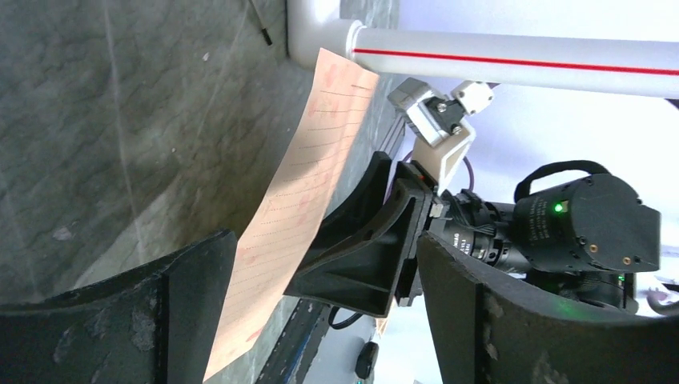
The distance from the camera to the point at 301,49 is 22 centimetres.
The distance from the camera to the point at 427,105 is 22 centimetres.
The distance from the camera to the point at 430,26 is 53 centimetres.
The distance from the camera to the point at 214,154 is 19 centimetres.
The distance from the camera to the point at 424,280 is 13 centimetres.
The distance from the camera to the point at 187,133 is 17 centimetres.
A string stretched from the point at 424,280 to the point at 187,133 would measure 13 centimetres.
